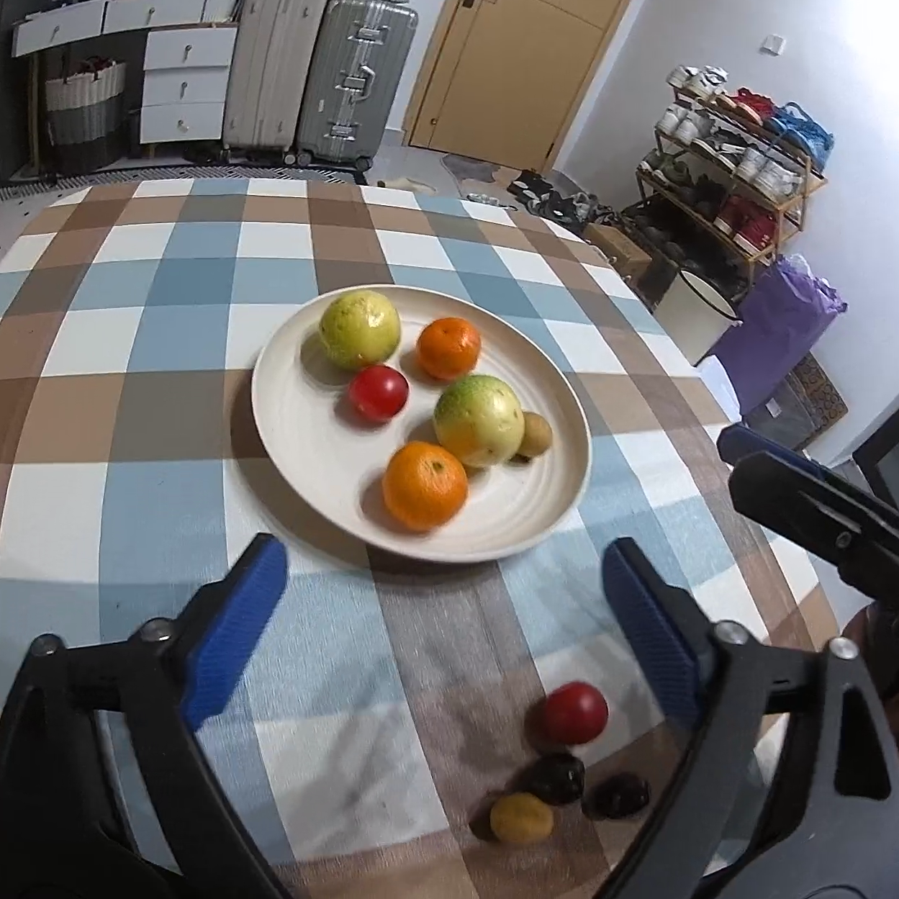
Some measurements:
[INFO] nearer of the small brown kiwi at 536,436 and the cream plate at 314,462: the cream plate
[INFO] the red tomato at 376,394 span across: 39 millimetres
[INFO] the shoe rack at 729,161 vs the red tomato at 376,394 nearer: the red tomato
